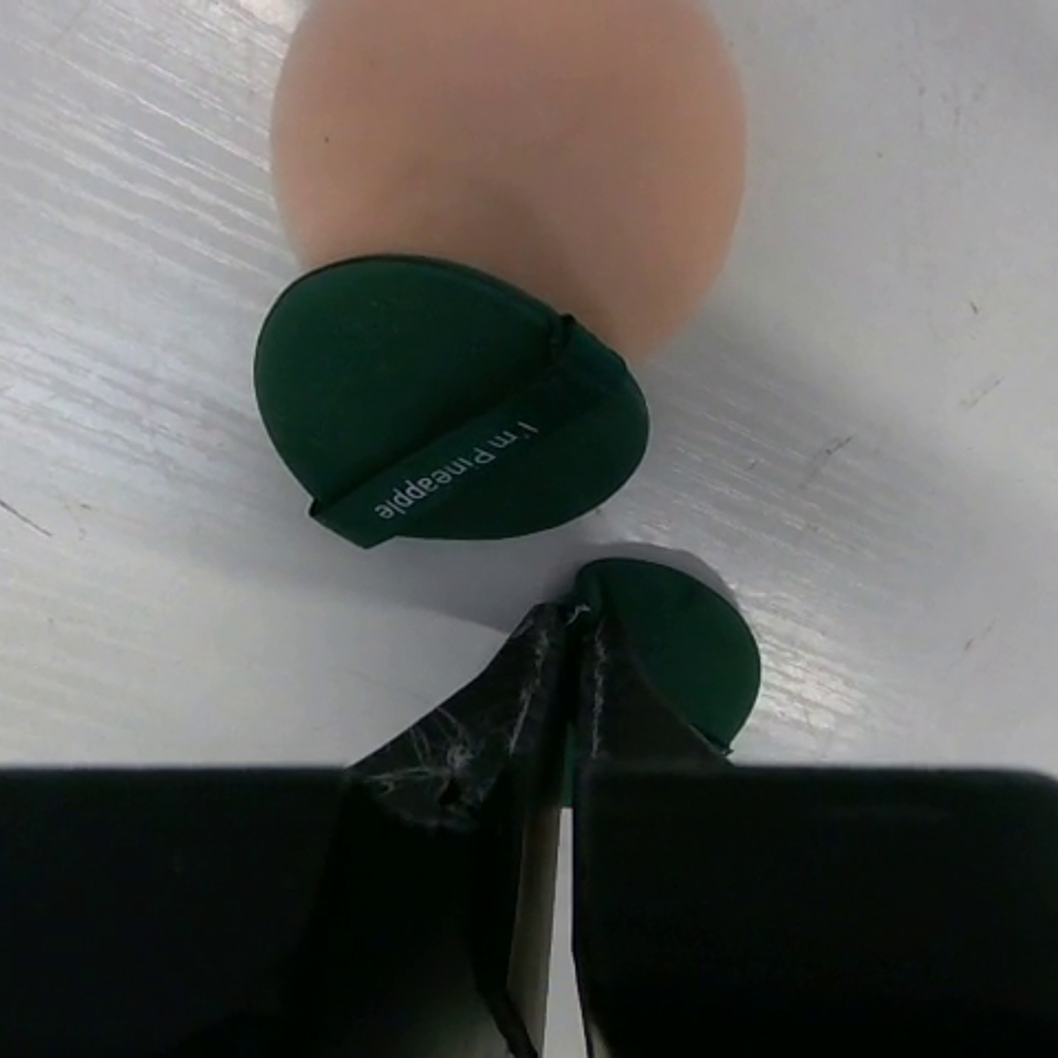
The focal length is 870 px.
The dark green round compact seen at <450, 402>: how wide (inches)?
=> 2
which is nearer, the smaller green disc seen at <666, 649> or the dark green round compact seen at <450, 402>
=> dark green round compact
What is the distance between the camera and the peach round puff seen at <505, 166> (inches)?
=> 4
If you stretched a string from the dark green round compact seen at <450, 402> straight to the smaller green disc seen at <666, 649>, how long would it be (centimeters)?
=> 6
